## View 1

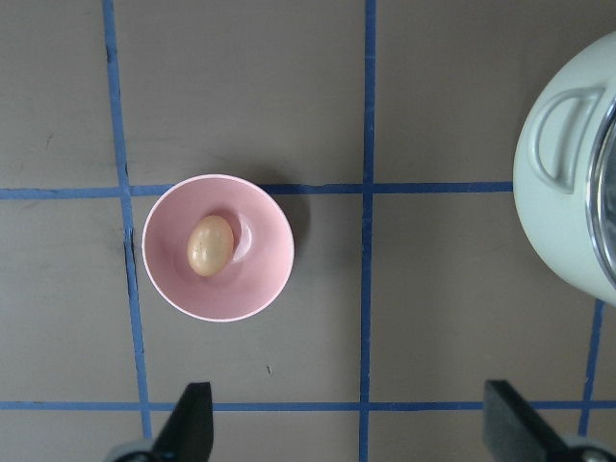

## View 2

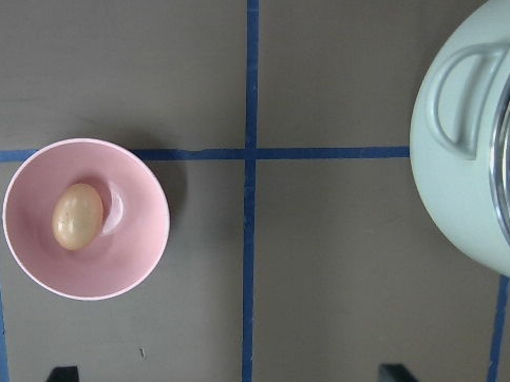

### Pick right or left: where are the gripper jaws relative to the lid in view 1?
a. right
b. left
b

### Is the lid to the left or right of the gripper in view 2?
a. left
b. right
b

